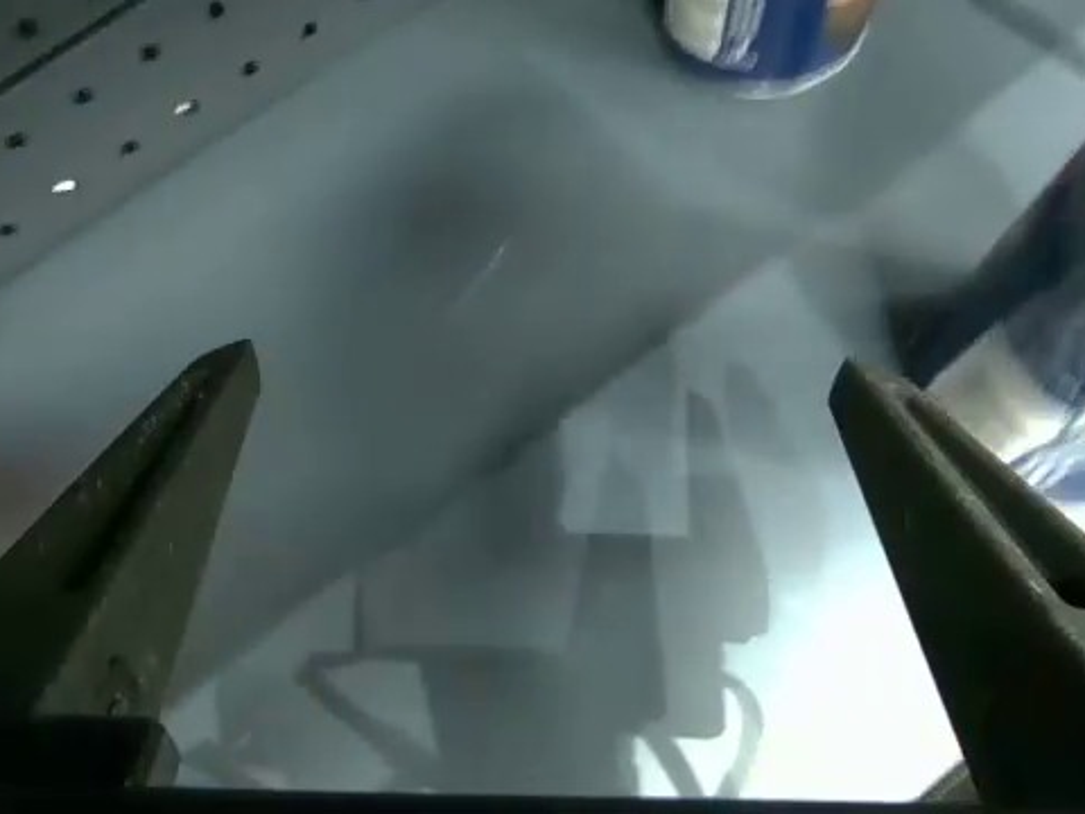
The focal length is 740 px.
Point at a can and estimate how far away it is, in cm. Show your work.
Position in the image: (774, 44)
Endpoints: (681, 49), (855, 49)
Span in the image = 855 - 681 = 174 px
Actual span: about 5.3 cm
Depth = focal length * actual span / span in the image = 740 * 5.3 / 174 = 22.5 cm
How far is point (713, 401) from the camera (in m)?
0.207
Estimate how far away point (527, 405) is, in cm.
21.3
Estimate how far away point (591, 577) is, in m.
0.196
